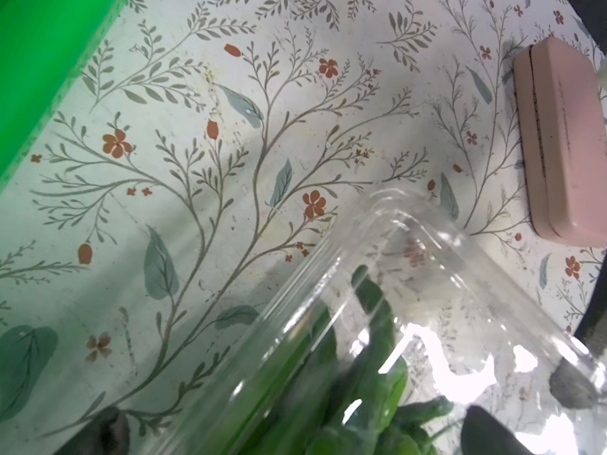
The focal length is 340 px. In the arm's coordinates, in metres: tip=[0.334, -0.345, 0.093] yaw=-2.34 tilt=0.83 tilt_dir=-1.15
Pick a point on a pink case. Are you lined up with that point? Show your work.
Pink case: at (563, 125)
Going straight down, the gripper lands at: (231, 387)
Gap right in the picture ≈ 0.243 m
Gap up in the picture ≈ 0.169 m
Picture right, in the arm's axes = (cos(yaw), sin(yaw)) = (cos(-2.34), sin(-2.34)) = (-0.696, -0.718)
Picture up, in the arm's axes = (-sin(yaw), cos(yaw)) = (0.718, -0.696)
Move = gap right × picture right + gap up × picture up = 0.243 × (-0.696, -0.718) + 0.169 × (0.718, -0.696) = (-0.048, -0.292) m
New position = tip + move = (0.334, -0.345) + (-0.048, -0.292) = (0.286, -0.637) m
Distance to move = √((-0.048)² + (-0.292)²) = 0.296 m
Lined up (within 0.02 m)? 0.296 ≥ 0.02, so no
